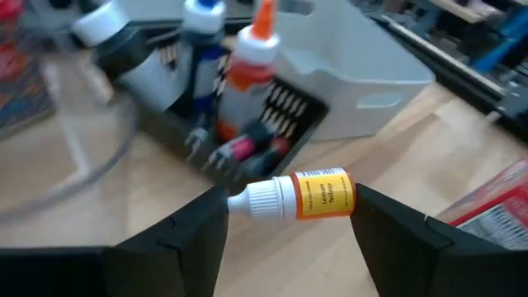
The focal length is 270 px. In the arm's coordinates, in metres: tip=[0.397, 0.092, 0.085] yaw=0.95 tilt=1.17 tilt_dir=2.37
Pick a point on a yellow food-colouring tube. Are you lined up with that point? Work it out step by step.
Yellow food-colouring tube: at (301, 196)
Where the gripper would land, going straight down: (290, 197)
Offset right in the picture ≈ -0.001 m
Offset up in the picture ≈ -0.008 m
Picture right, in the arm's axes = (cos(yaw), sin(yaw)) = (cos(0.95), sin(0.95)) = (0.582, 0.813)
Picture up, in the arm's axes = (-sin(yaw), cos(yaw)) = (-0.813, 0.582)
Move = offset right × picture right + offset up × picture up = -0.001 × (0.582, 0.813) + (-0.008) × (-0.813, 0.582) = (0.006, -0.005) m
Target = tip + move = (0.397, 0.092) + (0.006, -0.005) = (0.403, 0.087) m
Distance to move = √(0.006² + (-0.005)²) = 0.008 m
Lined up (within 0.02 m)? 0.008 < 0.02, so yes
